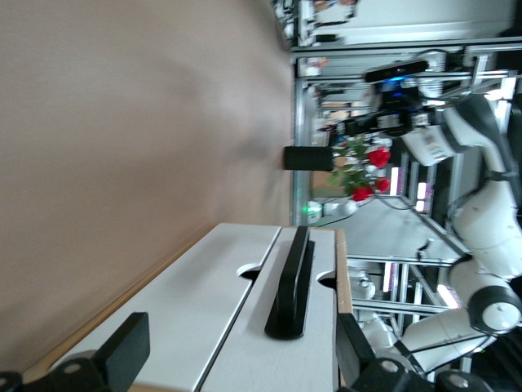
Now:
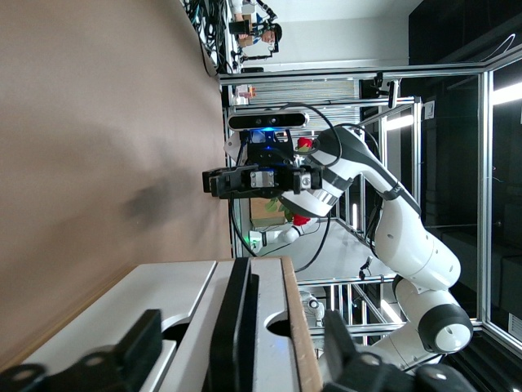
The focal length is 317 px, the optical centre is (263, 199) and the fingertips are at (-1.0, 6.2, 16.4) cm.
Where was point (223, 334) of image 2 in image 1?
[289, 277]
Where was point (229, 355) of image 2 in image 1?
[291, 292]
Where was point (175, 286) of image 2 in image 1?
[249, 243]
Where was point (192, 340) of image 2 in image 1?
[263, 282]
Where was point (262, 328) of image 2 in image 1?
[314, 280]
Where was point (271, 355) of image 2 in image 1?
[319, 298]
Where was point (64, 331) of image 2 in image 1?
[173, 265]
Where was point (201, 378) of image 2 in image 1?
[270, 304]
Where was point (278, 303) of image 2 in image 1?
[329, 265]
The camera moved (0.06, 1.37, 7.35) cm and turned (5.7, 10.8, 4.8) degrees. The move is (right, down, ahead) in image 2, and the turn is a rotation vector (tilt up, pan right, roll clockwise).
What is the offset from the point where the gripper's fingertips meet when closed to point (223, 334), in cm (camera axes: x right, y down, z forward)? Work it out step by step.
Match in image 1: (289, 277)
Lens distortion: small
Without the rotation = (289, 277) rotated by (-5.7, -10.8, -4.8) degrees = (237, 311)
Parallax in y = 311 - 334 = -23 px
Pixels from centre = 311 - 199 = 112 px
Depth = (focal length * move down - pixels from centre * move ahead) / parallax = (317 * 1.37 - 112 * 7.35) / (-23) = (434.29 - 823.2) / (-23) = -388.91 / (-23) = 16.9 cm
Right of the camera = (x - centre x) * depth / focal length = (223 - 263) * 16.9 / 317 = -2.1 cm
Down from the camera = (y - centre y) * depth / focal length = (334 - 199) * 16.9 / 317 = 7.2 cm
Offset = (right, down, depth) - fingertips = (-2.1, 7.2, 16.9) - (-1.0, 6.2, 16.4) = (-1.1, 1.0, 0.5) cm
Is that point where the fingertips would close? maybe
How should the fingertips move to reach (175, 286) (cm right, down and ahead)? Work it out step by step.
Match in image 1: (249, 243)
Lens distortion: small
Without the rotation = (249, 243) rotated by (-5.7, -10.8, -4.8) degrees = (192, 281)
Parallax in x = 192 - 175 = 17 px
Pixels from centre = 192 - 263 = -71 px
Depth = (focal length * move right - pixels from centre * move ahead) / parallax = (317 * 0.06 - (-71) * 7.35) / 17 = (19.02 - (-521.85)) / 17 = 540.87 / 17 = 31.8 cm
Right of the camera = (x - centre x) * depth / focal length = (175 - 263) * 31.8 / 317 = -8.8 cm
Down from the camera = (y - centre y) * depth / focal length = (286 - 199) * 31.8 / 317 = 8.7 cm
Offset = (right, down, depth) - fingertips = (-8.8, 8.7, 31.8) - (-1.0, 6.2, 16.4) = (-7.8, 2.5, 15.4) cm
Is that point where the fingertips would close? no
